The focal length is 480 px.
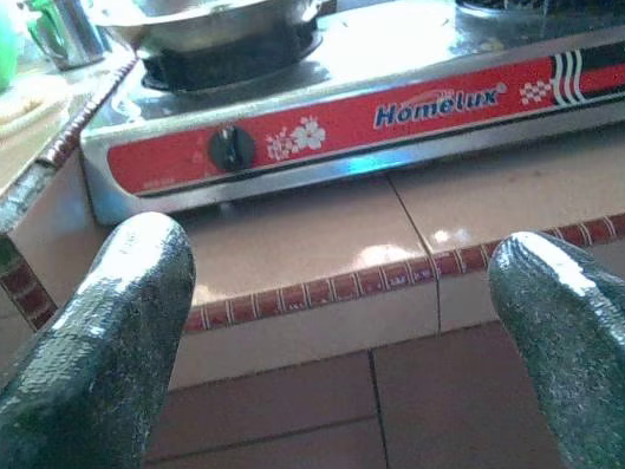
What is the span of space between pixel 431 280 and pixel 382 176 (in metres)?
0.137

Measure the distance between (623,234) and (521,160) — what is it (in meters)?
0.114

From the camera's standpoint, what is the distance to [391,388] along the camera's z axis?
0.503 m

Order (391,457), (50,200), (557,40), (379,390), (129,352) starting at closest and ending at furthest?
(129,352)
(50,200)
(557,40)
(379,390)
(391,457)

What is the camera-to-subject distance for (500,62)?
400 mm

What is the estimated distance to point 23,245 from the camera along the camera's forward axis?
1.035 ft

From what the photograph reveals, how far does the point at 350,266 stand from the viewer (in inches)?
14.00

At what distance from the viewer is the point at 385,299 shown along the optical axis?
0.349m

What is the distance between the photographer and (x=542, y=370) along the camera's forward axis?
8.2 cm

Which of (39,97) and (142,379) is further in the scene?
(39,97)

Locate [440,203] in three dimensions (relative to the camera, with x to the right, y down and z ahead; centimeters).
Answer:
(10.6, -2.5, 39.6)

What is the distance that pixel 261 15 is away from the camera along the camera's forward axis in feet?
1.401

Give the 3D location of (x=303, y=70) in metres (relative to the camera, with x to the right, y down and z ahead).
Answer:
(-0.009, -0.158, 0.458)

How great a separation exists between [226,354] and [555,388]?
31.0 centimetres

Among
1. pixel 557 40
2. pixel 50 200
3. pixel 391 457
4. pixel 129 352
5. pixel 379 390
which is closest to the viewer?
pixel 129 352

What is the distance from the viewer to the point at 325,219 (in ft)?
1.347

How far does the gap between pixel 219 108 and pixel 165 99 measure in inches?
3.13

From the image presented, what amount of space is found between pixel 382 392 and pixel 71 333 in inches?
18.96

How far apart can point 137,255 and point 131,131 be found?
36.2 cm

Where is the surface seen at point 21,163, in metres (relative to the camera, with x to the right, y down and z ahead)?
(-0.229, -0.056, 0.376)

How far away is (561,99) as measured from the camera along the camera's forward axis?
0.400 metres

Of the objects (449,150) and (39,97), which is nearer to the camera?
(449,150)
